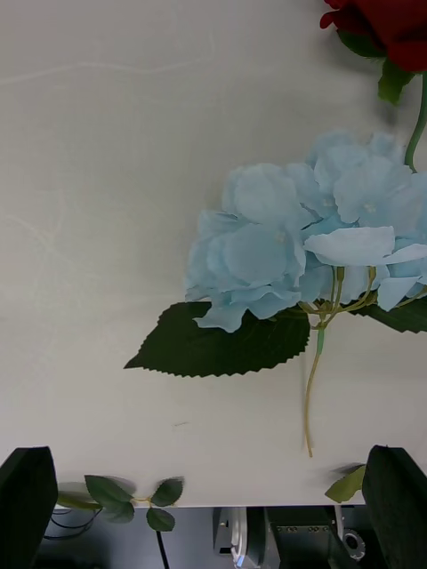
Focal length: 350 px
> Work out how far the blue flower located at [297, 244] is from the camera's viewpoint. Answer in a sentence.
The camera sees the blue flower located at [297, 244] at a depth of 16.2 centimeters.
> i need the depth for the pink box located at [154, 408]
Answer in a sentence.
I don't see the pink box anywhere in the frame.
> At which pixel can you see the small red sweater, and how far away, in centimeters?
I don't see any small red sweater in this image.
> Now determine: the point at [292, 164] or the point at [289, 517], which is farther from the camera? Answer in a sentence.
Between the point at [292, 164] and the point at [289, 517], the greater distance from the camera belongs to the point at [289, 517].
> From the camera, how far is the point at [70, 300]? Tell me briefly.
The point at [70, 300] sits 24.8 centimeters from the camera.
